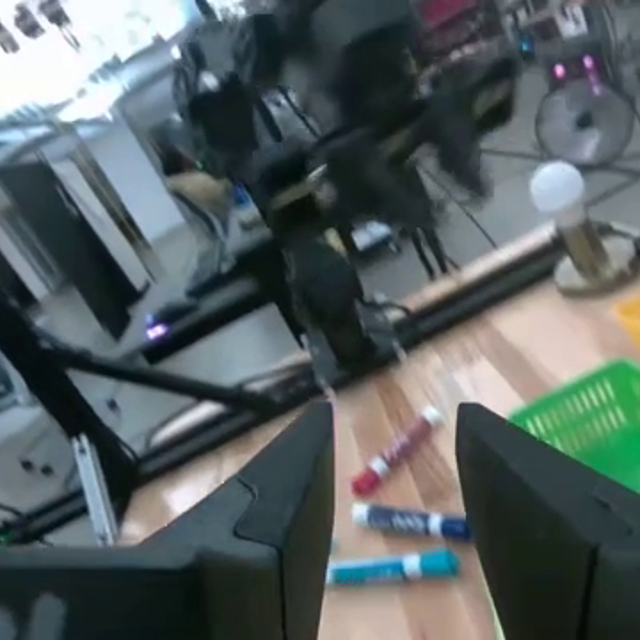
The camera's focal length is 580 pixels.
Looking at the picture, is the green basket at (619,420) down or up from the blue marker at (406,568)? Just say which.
Up.

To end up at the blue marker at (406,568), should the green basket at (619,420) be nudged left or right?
Left.

